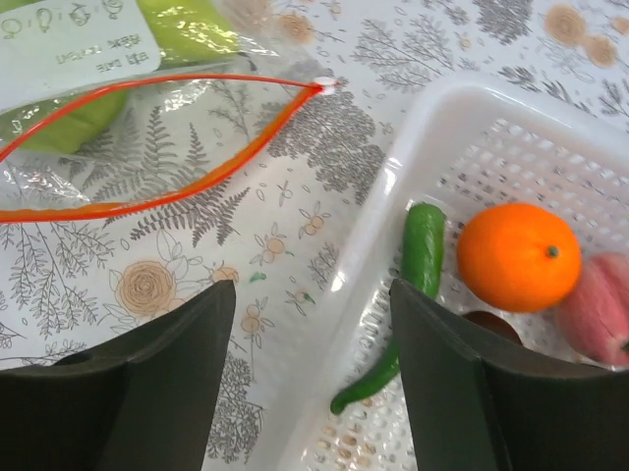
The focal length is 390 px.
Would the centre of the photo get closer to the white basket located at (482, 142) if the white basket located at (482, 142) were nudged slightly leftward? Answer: yes
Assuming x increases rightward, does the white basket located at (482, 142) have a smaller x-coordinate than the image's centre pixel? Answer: no
